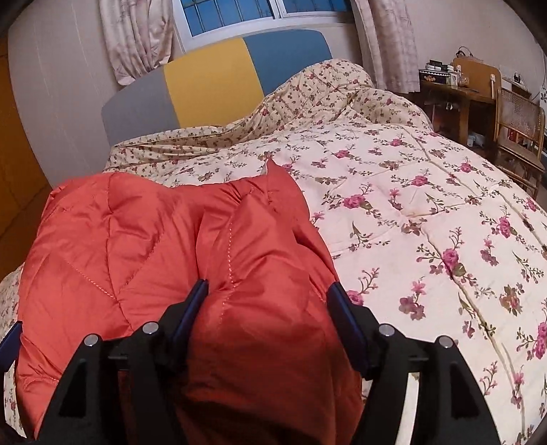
Please report the distance between the lens and the spot at <243, 168>. Use a full sentence. The camera's distance to the spot at <243, 168> comes out to 32.1 cm.
Camera-to-spot at <406, 137> range? Use a full sentence. The distance from the camera to the spot at <406, 137> is 30.6 cm.
In this picture, how far from the camera is the spot at <124, 93>? Use a full sentence. From the viewpoint of this photo, the spot at <124, 93> is 73.5 cm away.
Determine whether the spot at <126, 69> is positioned at a distance of less than 40 cm from the camera. (yes/no) no
I want to know how far the spot at <140, 71> is from the camera. Use a full sentence. The z-distance from the camera to the spot at <140, 71> is 78.2 cm.
Tell me the distance from the viewpoint to the spot at <296, 316>. Use a full sentence. The camera is separated from the spot at <296, 316> by 8.7 cm.
I'd like to know the distance between the spot at <296, 316> and the spot at <126, 69>. Use a full sentence. A straight line from the spot at <296, 316> to the spot at <126, 69> would be 135.7 cm long.
In this picture, how far from the camera is the spot at <416, 135>? Use a full sentence. Judging by eye, the spot at <416, 135> is 30.4 cm from the camera.
